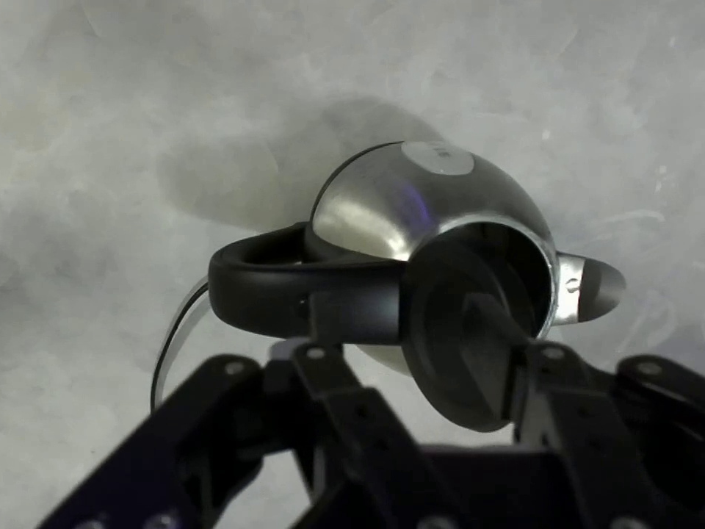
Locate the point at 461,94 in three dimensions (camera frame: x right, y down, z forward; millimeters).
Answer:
(91, -143, 464)

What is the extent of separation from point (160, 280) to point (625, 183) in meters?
0.423

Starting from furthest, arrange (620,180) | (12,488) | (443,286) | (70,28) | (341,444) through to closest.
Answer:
1. (12,488)
2. (620,180)
3. (70,28)
4. (443,286)
5. (341,444)

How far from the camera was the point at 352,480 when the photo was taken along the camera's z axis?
3.35 inches

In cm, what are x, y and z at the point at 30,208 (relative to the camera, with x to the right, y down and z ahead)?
(-28.7, -5.0, 45.9)

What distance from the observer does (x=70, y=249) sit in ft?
1.543

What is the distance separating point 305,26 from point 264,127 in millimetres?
88

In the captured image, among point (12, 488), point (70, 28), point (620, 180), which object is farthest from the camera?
point (12, 488)

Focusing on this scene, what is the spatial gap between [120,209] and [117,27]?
15.0cm

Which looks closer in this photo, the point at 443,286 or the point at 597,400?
the point at 597,400

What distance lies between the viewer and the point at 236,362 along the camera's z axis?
116 mm

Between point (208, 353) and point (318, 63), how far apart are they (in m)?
0.281

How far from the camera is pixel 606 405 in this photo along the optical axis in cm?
10.2

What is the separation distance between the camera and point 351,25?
1.456 feet

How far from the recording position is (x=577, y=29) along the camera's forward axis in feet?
1.505

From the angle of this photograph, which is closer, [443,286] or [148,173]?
[443,286]

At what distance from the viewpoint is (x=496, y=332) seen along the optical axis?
0.480 feet

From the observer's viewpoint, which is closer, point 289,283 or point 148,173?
point 289,283

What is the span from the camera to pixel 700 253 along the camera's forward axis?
0.515 metres

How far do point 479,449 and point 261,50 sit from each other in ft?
1.364

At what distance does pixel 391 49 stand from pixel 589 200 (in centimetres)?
21.8

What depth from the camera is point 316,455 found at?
0.362 feet

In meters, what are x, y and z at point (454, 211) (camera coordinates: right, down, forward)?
(0.051, -0.026, 0.276)
